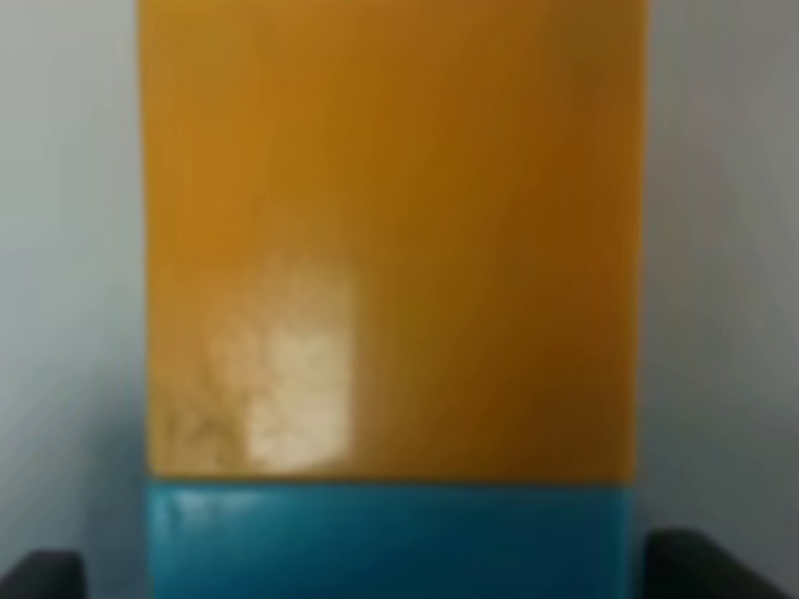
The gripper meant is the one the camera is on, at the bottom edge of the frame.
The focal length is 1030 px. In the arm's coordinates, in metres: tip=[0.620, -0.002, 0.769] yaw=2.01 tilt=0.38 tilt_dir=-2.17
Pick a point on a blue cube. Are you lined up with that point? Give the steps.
Blue cube: at (385, 593)
Going straight down, the gripper lands at: (341, 589)
Error right in the picture ≈ 0.007 m
Error up in the picture ≈ 0.008 m
Picture right, in the arm's axes = (cos(yaw), sin(yaw)) = (cos(2.01), sin(2.01)) = (-0.425, 0.905)
Picture up, in the arm's axes = (-sin(yaw), cos(yaw)) = (-0.905, -0.425)
Move = error right × picture right + error up × picture up = 0.007 × (-0.425, 0.905) + 0.008 × (-0.905, -0.425) = (-0.010, 0.003) m
Goal = tip + move = (0.620, -0.002) + (-0.010, 0.003) = (0.610, 0.001) m
Distance to move = √((-0.010)² + 0.003²) = 0.010 m
Lined up (within 0.02 m)? 0.010 < 0.02, so yes
